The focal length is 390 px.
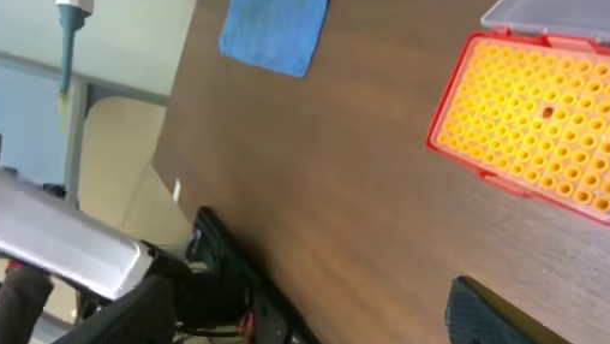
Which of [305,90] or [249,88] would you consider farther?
[249,88]

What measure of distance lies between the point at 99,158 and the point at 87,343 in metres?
1.512

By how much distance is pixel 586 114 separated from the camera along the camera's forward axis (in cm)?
20.6

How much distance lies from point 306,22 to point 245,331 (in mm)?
400

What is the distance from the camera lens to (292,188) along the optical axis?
49.4 cm

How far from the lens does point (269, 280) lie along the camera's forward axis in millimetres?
498

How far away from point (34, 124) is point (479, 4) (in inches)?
53.84

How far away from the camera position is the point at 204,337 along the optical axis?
476mm

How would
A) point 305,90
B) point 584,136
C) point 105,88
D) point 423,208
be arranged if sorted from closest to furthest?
point 584,136
point 423,208
point 305,90
point 105,88

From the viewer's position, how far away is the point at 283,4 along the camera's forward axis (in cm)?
56.4

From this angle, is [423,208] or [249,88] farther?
[249,88]

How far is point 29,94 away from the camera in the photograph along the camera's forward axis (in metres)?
1.238

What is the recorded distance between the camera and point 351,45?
0.443 meters

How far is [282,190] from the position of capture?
1.674 ft

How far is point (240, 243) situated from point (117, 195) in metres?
1.082

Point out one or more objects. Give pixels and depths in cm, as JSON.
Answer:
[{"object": "tip box", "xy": [558, 122], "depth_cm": 21.5}]

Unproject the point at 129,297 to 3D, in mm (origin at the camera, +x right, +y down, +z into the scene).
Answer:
(-37, 27, 84)

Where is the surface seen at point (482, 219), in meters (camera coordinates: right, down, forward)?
(0.135, 0.036, 0.299)
